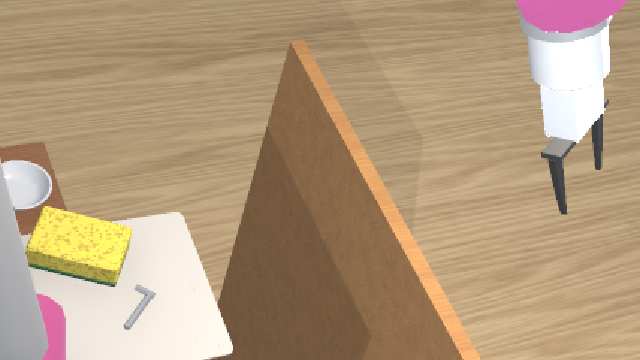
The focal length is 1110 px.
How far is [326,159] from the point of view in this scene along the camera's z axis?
55.18 inches

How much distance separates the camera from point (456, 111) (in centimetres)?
254.8

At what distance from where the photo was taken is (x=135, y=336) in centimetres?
123.6

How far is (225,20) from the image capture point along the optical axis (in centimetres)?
257.3

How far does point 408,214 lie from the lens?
2.299 metres

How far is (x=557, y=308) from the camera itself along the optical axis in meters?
2.219

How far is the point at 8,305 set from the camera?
949 millimetres

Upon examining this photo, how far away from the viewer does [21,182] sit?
4.396 ft
